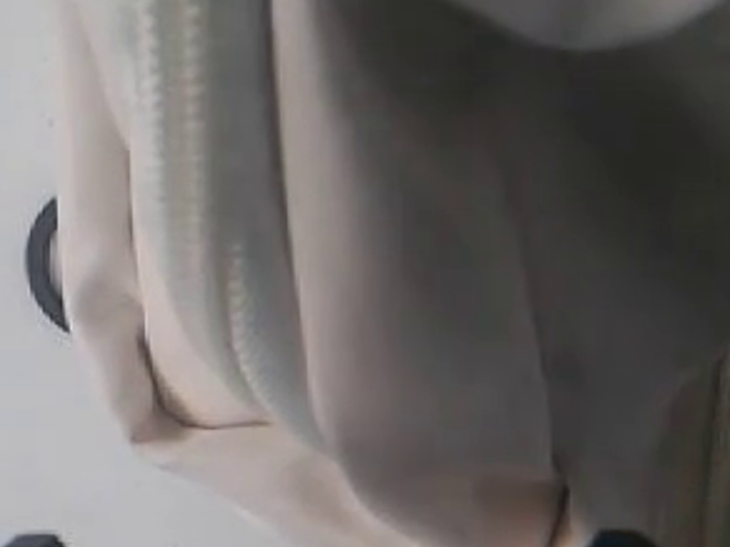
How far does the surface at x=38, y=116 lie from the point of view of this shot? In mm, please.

about 256 millimetres

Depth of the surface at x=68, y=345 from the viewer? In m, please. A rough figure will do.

about 0.26 metres

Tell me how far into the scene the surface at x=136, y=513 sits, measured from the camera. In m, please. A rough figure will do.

about 0.26 metres

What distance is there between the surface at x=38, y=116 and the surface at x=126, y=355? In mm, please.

about 62 millimetres

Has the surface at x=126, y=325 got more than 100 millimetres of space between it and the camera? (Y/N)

Y

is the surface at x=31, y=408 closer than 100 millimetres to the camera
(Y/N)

N

